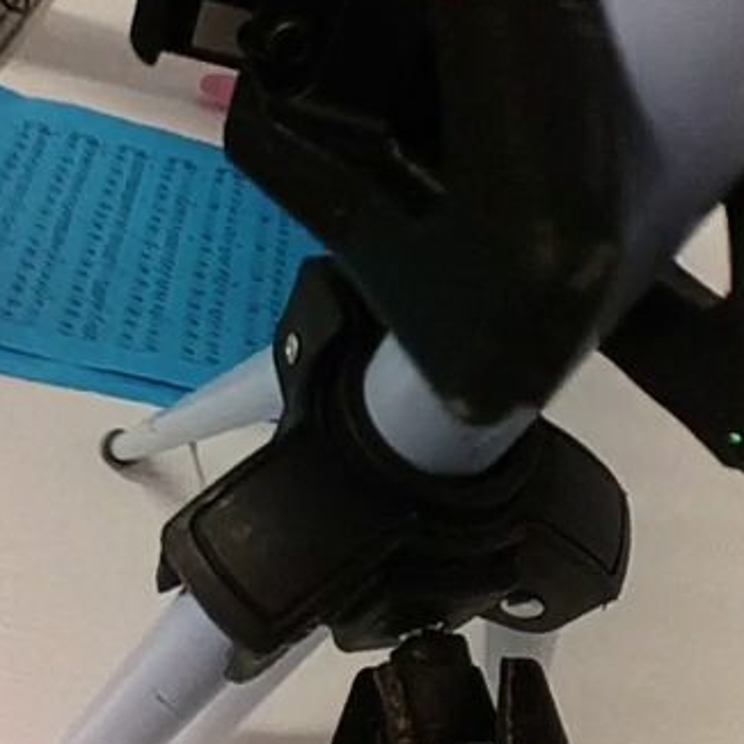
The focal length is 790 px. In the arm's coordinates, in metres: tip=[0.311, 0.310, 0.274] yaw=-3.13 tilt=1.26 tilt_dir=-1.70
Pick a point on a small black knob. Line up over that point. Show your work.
Small black knob: at (438, 690)
Where the gripper would land: (450, 702)
Gap right in the picture ≈ -0.006 m
Gap up in the picture ≈ -0.002 m
Picture right, in the arm's axes = (cos(yaw), sin(yaw)) = (cos(-3.13), sin(-3.13)) = (-1.000, -0.012)
Picture up, in the arm's axes = (-sin(yaw), cos(yaw)) = (0.012, -1.000)
Move = gap right × picture right + gap up × picture up = -0.006 × (-1.000, -0.012) + (-0.002) × (0.012, -1.000) = (0.006, 0.002) m
Goal = tip + move = (0.311, 0.310) + (0.006, 0.002) = (0.317, 0.312) m
Length of the move = √(0.006² + 0.002²) = 0.006 m
Lined up to begin with (within 0.02 m)? 0.006 < 0.02, so yes
